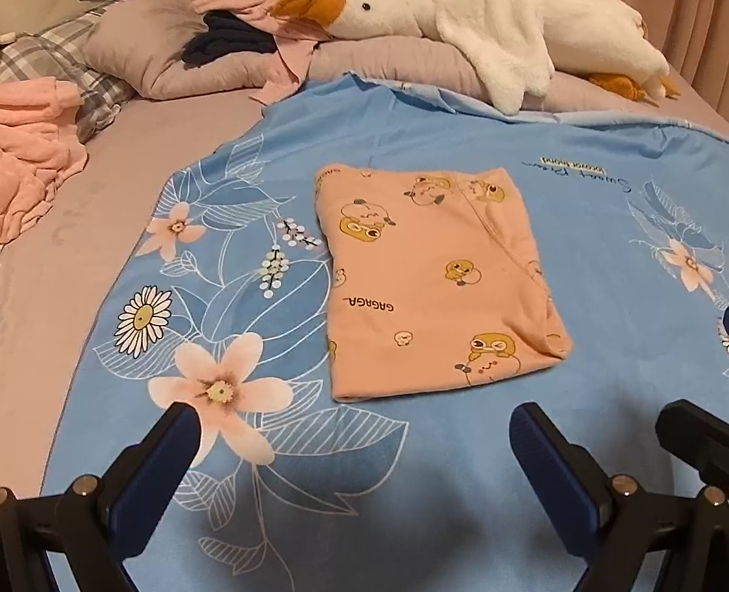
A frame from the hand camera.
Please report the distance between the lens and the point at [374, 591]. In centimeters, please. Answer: 16.0 cm
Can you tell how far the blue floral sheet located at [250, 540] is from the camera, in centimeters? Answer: 17.8 cm
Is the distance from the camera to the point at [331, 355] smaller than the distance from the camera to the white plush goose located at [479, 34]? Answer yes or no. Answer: Yes
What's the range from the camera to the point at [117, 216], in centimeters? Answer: 37.3 cm
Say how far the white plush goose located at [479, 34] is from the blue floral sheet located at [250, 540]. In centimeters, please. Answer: 73.1 cm
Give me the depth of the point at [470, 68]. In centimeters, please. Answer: 49.9 cm
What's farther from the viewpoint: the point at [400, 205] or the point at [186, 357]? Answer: The point at [400, 205]
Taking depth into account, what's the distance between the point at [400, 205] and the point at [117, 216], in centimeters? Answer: 33.7 cm
